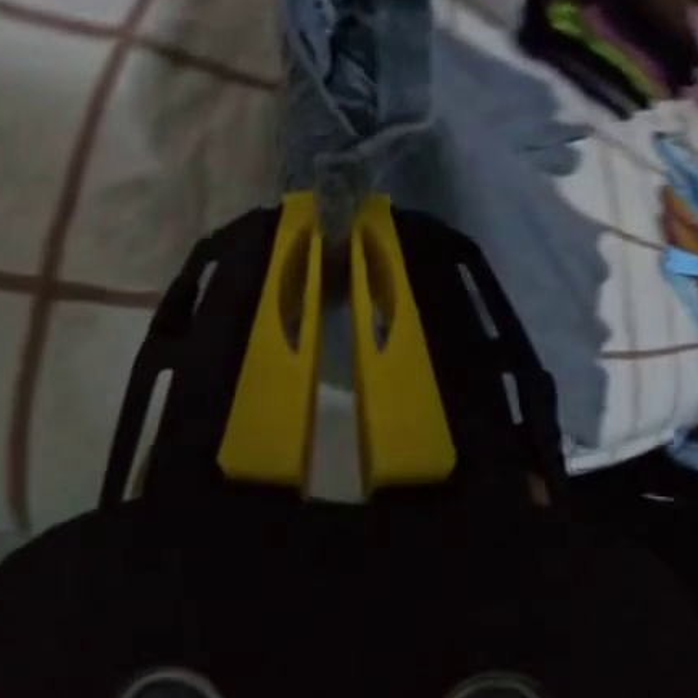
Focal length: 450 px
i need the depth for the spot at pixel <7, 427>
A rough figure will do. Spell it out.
Twenty-nine centimetres.
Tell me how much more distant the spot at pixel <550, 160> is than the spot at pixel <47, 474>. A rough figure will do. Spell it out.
Thirty-five centimetres.
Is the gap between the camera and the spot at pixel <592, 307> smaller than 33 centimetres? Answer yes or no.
No.
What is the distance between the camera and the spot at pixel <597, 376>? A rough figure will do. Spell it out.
Sixty-eight centimetres.
